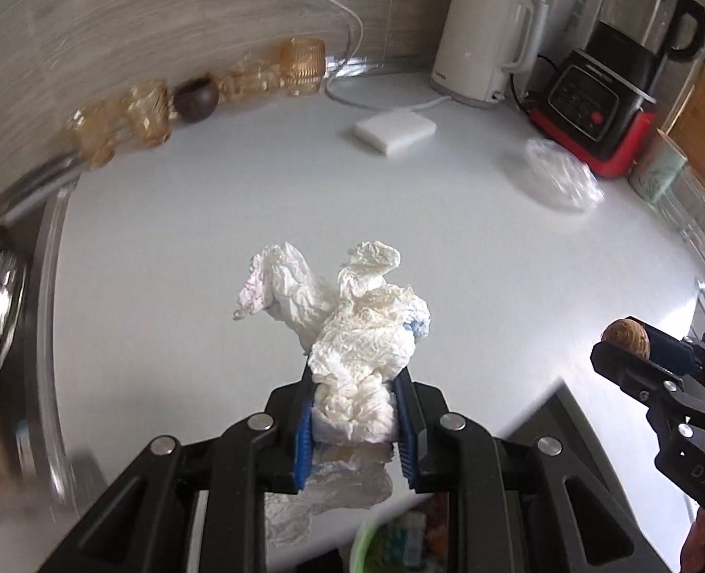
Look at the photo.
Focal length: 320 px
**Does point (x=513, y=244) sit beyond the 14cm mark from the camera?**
Yep.

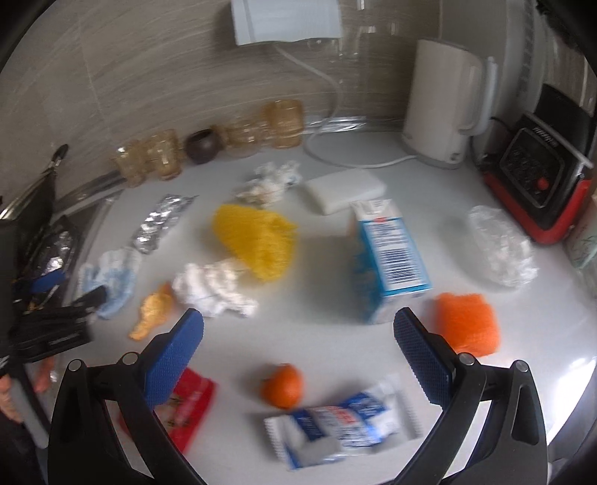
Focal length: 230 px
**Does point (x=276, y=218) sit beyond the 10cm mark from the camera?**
Yep.

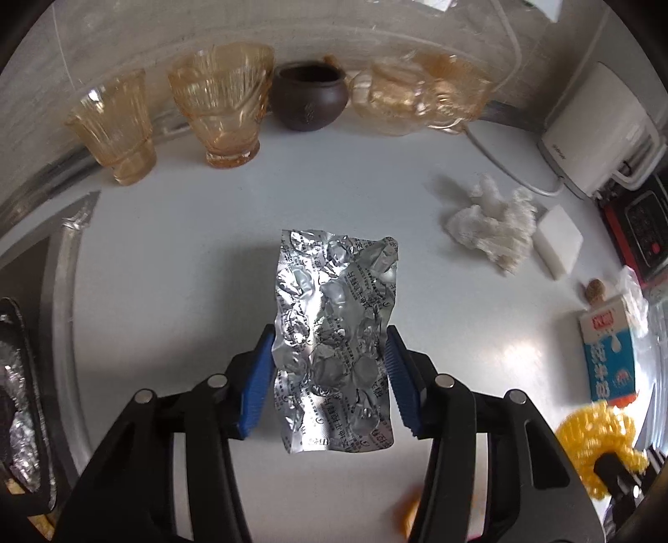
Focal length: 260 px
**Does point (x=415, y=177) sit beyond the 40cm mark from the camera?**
Nope.

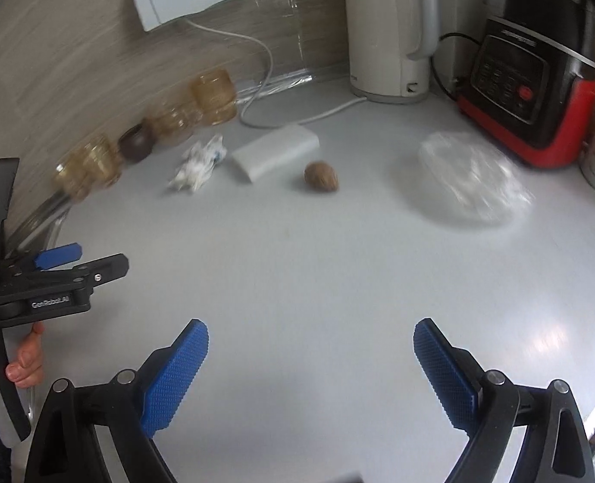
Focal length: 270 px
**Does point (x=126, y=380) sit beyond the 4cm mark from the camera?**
Yep.

